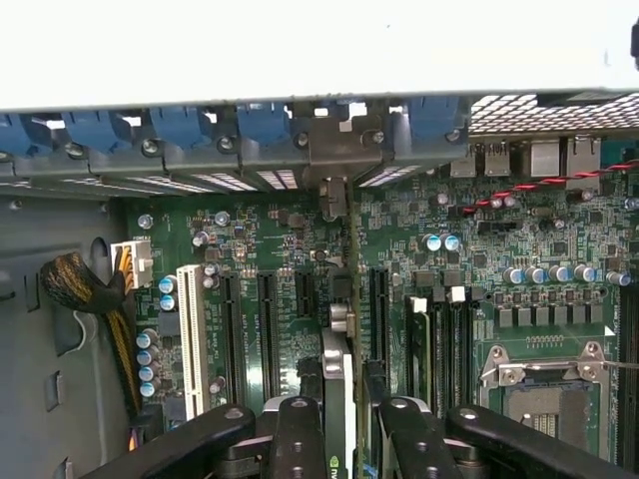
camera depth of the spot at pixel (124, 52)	63 mm.
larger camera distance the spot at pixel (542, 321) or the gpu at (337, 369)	The spot at pixel (542, 321).
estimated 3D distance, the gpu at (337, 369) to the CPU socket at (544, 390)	147 mm.
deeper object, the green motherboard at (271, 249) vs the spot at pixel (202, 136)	The green motherboard at (271, 249).
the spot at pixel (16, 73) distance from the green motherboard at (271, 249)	159 mm.
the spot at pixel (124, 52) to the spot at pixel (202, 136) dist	34 mm.
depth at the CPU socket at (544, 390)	223 mm.
